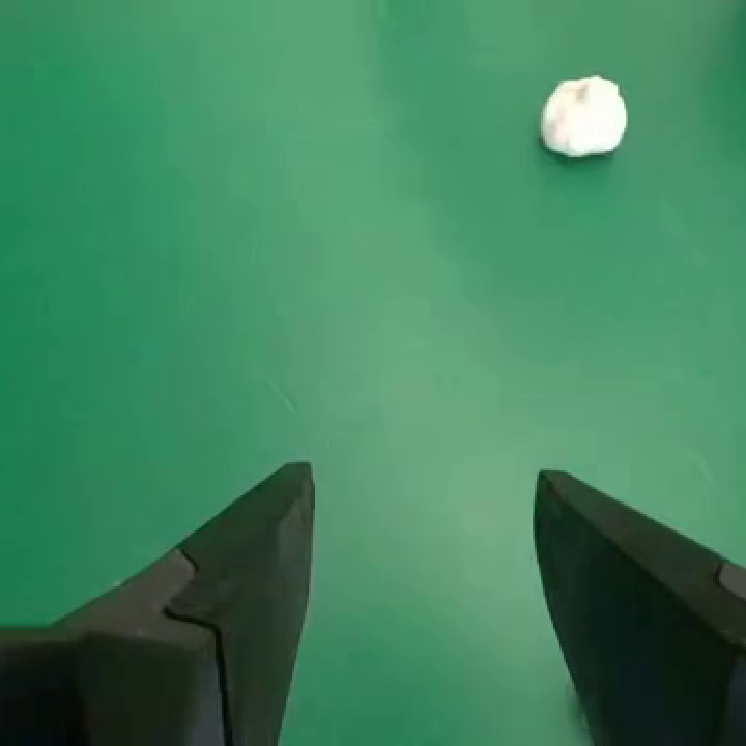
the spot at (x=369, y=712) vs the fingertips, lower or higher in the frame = lower
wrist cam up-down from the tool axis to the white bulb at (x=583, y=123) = 6 cm up
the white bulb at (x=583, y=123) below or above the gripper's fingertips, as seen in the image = above
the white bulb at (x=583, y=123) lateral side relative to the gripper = right
